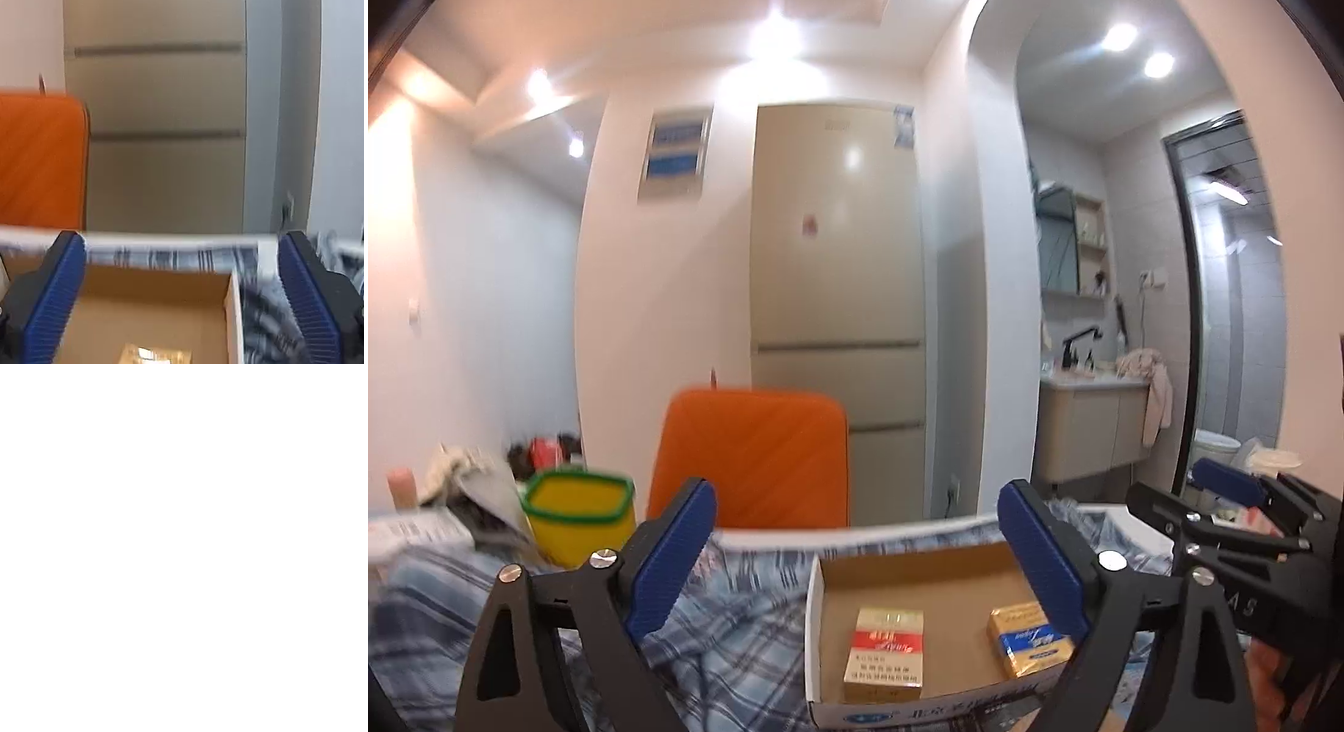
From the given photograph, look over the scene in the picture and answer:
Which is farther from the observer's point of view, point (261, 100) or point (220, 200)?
point (261, 100)

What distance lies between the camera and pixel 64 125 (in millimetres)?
514

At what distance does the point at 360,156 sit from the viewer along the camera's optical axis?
1.190m

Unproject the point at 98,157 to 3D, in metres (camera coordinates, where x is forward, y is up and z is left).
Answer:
(1.098, 0.070, 0.245)

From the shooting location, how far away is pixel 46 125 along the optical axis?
1.728 feet

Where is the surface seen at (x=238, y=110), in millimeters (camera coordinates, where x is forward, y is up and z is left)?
(1058, 200, -160)

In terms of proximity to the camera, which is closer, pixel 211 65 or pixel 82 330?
pixel 82 330

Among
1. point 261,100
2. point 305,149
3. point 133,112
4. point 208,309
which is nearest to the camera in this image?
point 208,309

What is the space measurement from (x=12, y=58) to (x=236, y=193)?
110.8 centimetres

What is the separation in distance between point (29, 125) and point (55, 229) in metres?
0.163

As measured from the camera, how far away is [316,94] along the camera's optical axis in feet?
3.769

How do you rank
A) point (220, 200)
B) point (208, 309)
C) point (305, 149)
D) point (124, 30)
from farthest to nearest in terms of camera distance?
point (305, 149) → point (220, 200) → point (124, 30) → point (208, 309)

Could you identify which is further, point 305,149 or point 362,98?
point 305,149

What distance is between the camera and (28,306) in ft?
0.264

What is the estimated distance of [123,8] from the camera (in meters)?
0.952

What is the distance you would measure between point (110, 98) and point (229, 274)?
80.6 centimetres

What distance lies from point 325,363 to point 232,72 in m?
1.013

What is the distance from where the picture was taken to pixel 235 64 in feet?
3.323

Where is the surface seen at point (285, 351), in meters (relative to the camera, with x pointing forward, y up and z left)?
(0.266, -0.133, -0.079)

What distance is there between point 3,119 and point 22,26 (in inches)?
42.83

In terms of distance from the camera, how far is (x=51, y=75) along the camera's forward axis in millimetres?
1493

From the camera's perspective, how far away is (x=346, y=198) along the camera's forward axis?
4.081 feet

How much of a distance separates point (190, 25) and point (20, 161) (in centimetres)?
64.1
